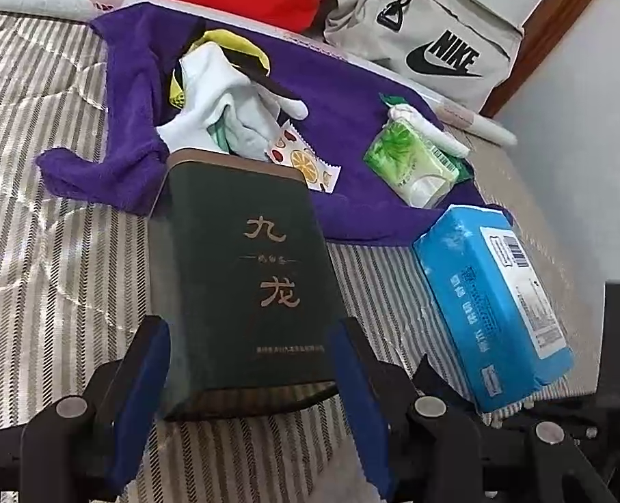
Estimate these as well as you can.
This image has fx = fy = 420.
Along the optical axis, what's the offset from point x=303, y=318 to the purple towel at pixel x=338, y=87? 25.0 cm
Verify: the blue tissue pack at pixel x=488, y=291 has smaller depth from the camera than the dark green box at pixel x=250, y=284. no
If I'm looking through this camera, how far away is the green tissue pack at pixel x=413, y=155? 35.2 cm
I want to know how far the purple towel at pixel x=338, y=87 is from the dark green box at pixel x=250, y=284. 32.2 cm
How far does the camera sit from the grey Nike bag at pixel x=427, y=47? 48.9 cm
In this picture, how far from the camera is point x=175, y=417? 17.4 cm
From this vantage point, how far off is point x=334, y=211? 27.6 cm
